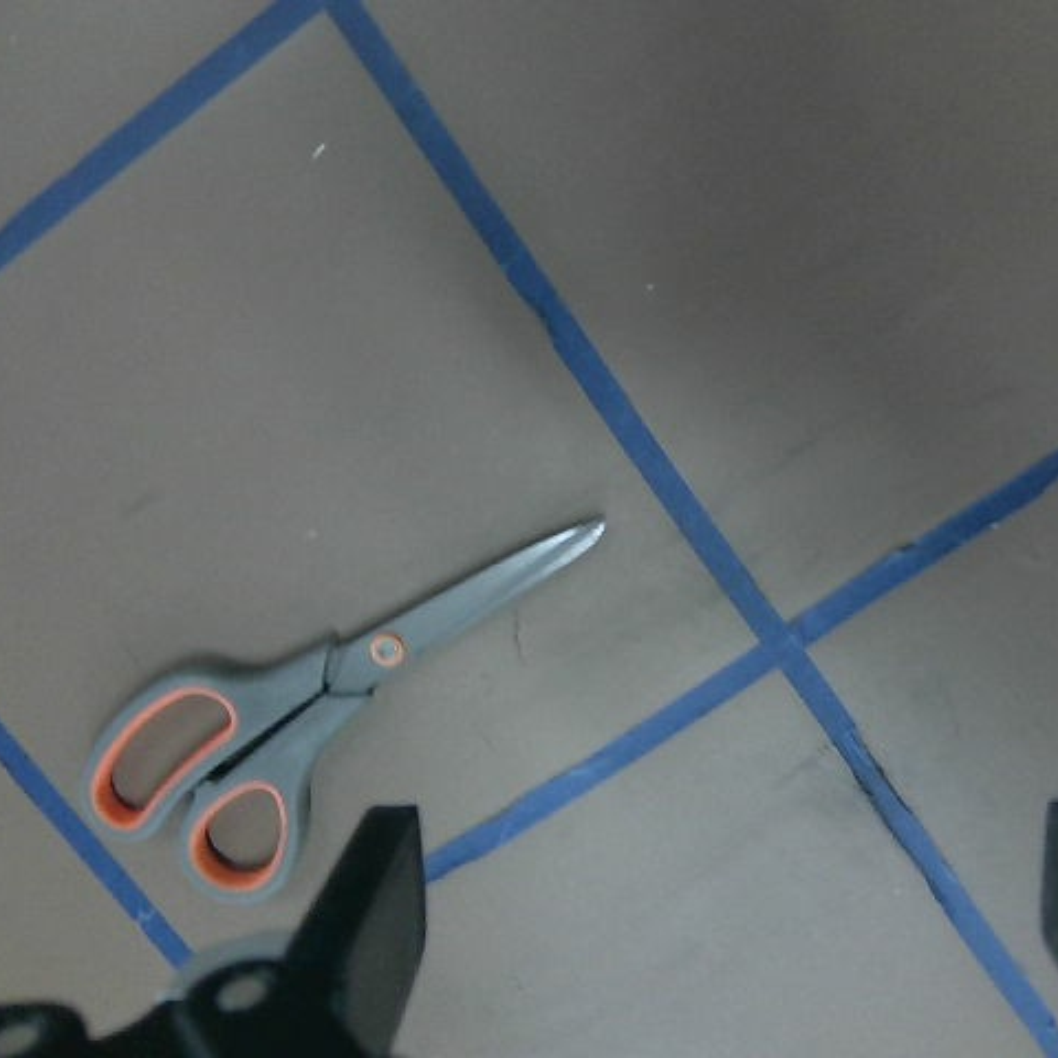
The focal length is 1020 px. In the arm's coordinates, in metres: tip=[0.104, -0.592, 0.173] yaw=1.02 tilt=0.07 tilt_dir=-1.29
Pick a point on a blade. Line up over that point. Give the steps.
Blade: at (452, 611)
Going straight down, the gripper lands at: (709, 627)
Offset right in the image ~ -0.081 m
Offset up in the image ~ 0.007 m
Image right, in the arm's axes = (cos(yaw), sin(yaw)) = (cos(1.02), sin(1.02)) = (0.523, 0.852)
Image up, in the arm's axes = (-sin(yaw), cos(yaw)) = (-0.852, 0.523)
Move = offset right * image right + offset up * image up = -0.081 * (0.523, 0.852) + 0.007 * (-0.852, 0.523) = (-0.048, -0.065) m
Target = tip + move = (0.104, -0.592) + (-0.048, -0.065) = (0.056, -0.657) m
Distance to move = sqrt((-0.048)**2 + (-0.065)**2) = 0.081 m
Lined up before moving (within 0.02 m)? 0.081 >= 0.02, so no
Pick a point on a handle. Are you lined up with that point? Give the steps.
Handle: at (252, 699)
Going straight down, the gripper lands at: (709, 627)
Offset right in the image ~ -0.146 m
Offset up in the image ~ -0.022 m
Image right, in the arm's axes = (cos(yaw), sin(yaw)) = (cos(1.02), sin(1.02)) = (0.523, 0.852)
Image up, in the arm's axes = (-sin(yaw), cos(yaw)) = (-0.852, 0.523)
Move = offset right * image right + offset up * image up = -0.146 * (0.523, 0.852) + (-0.022) * (-0.852, 0.523) = (-0.058, -0.136) m
Target = tip + move = (0.104, -0.592) + (-0.058, -0.136) = (0.046, -0.728) m
Distance to move = sqrt((-0.058)**2 + (-0.136)**2) = 0.148 m
Lined up (within 0.02 m)? 0.148 >= 0.02, so no
